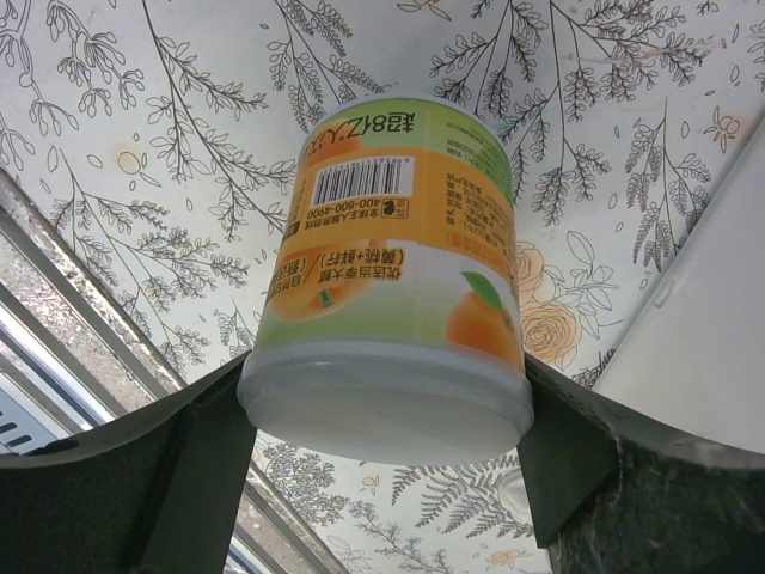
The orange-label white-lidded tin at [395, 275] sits 52 millimetres from the gripper's fingertips.
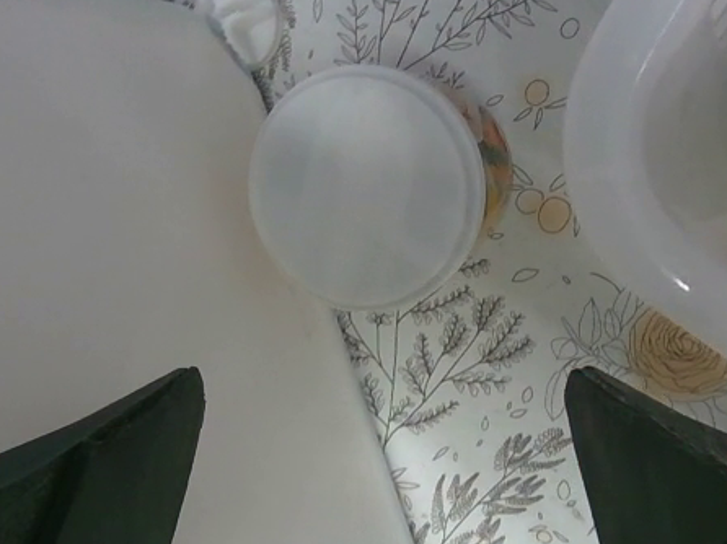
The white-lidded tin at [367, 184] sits 54 millimetres from the gripper's fingertips.
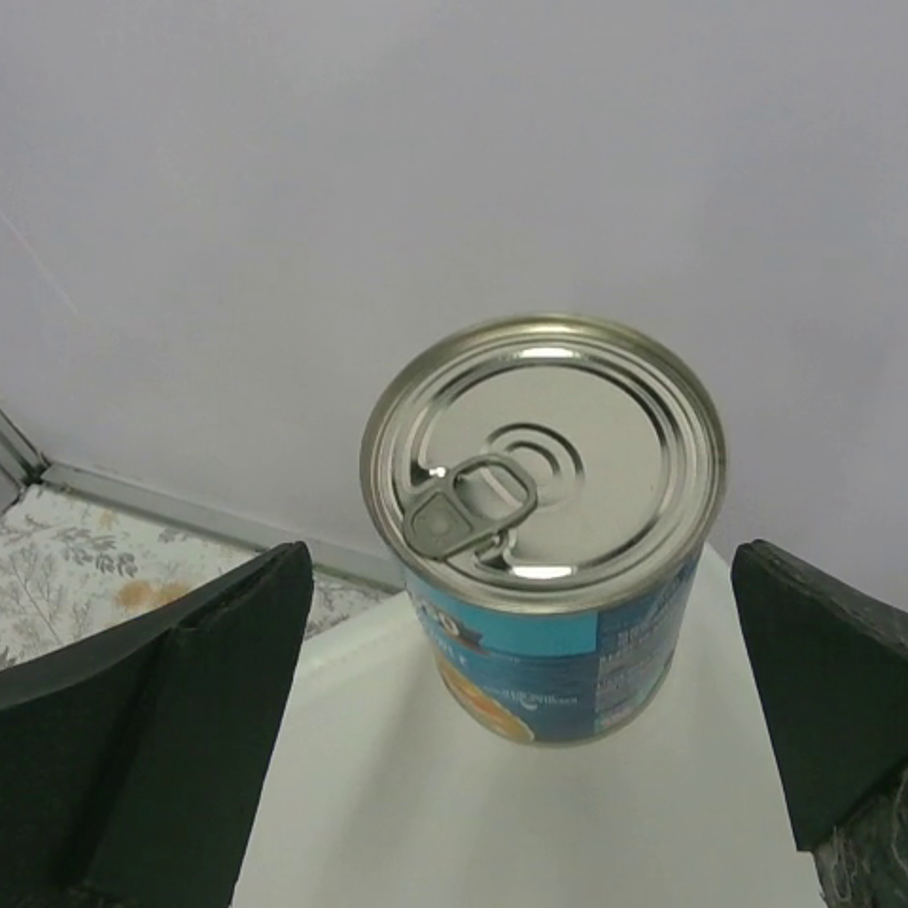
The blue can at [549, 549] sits 16 millimetres from the gripper's fingertips.
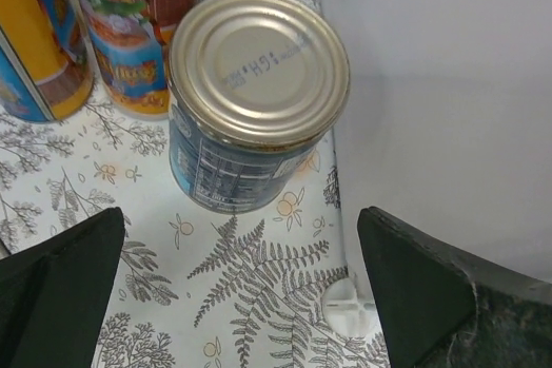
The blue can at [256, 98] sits 56 millimetres from the gripper's fingertips.
